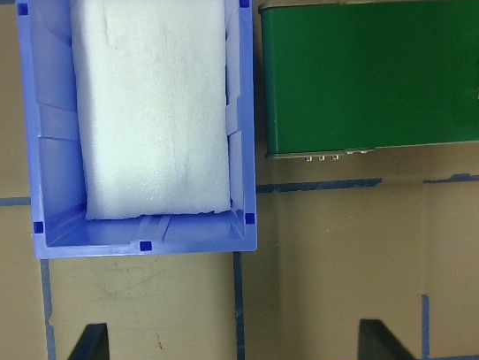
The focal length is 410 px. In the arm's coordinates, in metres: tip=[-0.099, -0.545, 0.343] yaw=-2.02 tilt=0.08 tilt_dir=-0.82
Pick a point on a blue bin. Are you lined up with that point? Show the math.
Blue bin: pixel (64, 234)
Going straight down, the gripper lands at: (207, 237)
Gap right in the image ≈ -0.141 m
Gap up in the image ≈ 0.001 m
Image right, in the arm's axes = (cos(yaw), sin(yaw)) = (cos(-2.02), sin(-2.02)) = (-0.434, -0.901)
Image up, in the arm's axes = (-sin(yaw), cos(yaw)) = (0.901, -0.434)
Move = gap right · image right + gap up · image up = -0.141 · (-0.434, -0.901) + 0.001 · (0.901, -0.434) = (0.062, 0.127) m
New position = tip + move = (-0.099, -0.545) + (0.062, 0.127) = (-0.037, -0.418) m
Distance to move = √(0.062² + 0.127²) = 0.141 m
Lined up (within 0.02 m)? 0.141 ≥ 0.02, so no
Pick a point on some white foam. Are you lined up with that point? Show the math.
White foam: pixel (149, 42)
Going straight down, the gripper lands at: (207, 237)
Gap right in the image ≈ -0.058 m
Gap up in the image ≈ 0.205 m
Image right, in the arm's axes = (cos(yaw), sin(yaw)) = (cos(-2.02), sin(-2.02)) = (-0.434, -0.901)
Image up, in the arm's axes = (-sin(yaw), cos(yaw)) = (0.901, -0.434)
Move = gap right · image right + gap up · image up = -0.058 · (-0.434, -0.901) + 0.205 · (0.901, -0.434) = (0.210, -0.037) m
New position = tip + move = (-0.099, -0.545) + (0.210, -0.037) = (0.111, -0.582) m
Distance to move = √(0.210² + (-0.037)²) = 0.213 m
Lined up (within 0.02 m)? 0.213 ≥ 0.02, so no
